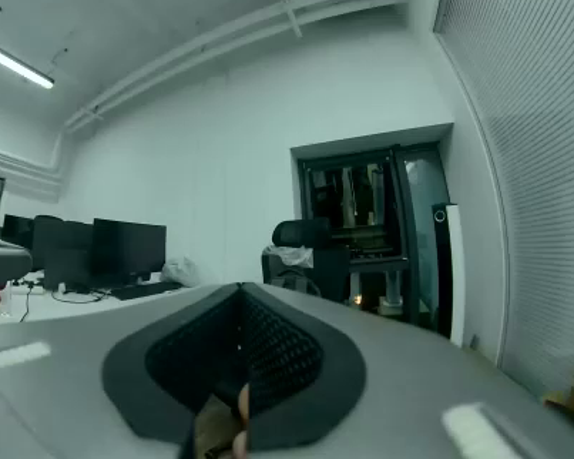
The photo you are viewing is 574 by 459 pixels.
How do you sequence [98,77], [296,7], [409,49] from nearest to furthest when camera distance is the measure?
[296,7] < [409,49] < [98,77]

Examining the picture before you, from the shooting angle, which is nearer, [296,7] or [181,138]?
[296,7]

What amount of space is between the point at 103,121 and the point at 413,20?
4.695m

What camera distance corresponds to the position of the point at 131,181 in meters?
2.241

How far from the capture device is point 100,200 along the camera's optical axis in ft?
8.011

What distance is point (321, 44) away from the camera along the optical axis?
1.652 metres

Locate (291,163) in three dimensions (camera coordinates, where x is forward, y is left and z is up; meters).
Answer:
(1.696, -0.044, 0.529)

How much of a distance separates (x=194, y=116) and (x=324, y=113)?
1.428 meters

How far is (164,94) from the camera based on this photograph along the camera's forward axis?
7.215 ft

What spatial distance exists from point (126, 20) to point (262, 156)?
2.329m

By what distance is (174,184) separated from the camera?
6.634ft

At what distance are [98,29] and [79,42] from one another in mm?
420

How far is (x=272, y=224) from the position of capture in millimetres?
1707

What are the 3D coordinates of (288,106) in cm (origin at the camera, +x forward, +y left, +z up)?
(172.2, -4.4, 108.2)

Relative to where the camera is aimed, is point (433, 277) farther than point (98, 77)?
No

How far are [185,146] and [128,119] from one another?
1525mm

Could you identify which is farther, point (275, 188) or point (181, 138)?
point (181, 138)

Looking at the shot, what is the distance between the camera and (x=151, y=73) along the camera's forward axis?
6.056 ft

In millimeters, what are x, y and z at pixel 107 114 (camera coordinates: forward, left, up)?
(2629, 3164, 1928)

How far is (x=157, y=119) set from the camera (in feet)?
7.186

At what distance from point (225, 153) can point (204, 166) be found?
263mm

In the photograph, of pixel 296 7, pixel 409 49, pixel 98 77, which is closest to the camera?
pixel 296 7

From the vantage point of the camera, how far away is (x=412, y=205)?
5.659 ft
